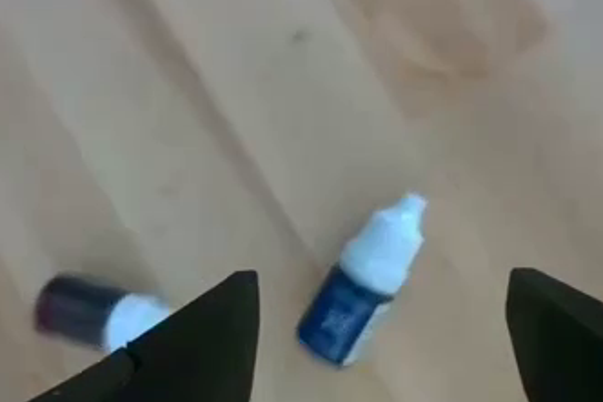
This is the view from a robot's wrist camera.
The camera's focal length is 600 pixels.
**Longest visible extent of the white cap at (x=385, y=244) in mm? No need to be exact. Tell me briefly.**
27 millimeters, roughly.

**How wide does the white cap at (x=385, y=244) measure in mm? No need to be exact. Tell me briefly.**
15 millimeters or so.

**camera to the dark-capped little bottle at (x=97, y=311) distance pls
(Unit: mm) No need to be exact. Tell me briefly.**
It's roughly 170 millimeters from the lens.

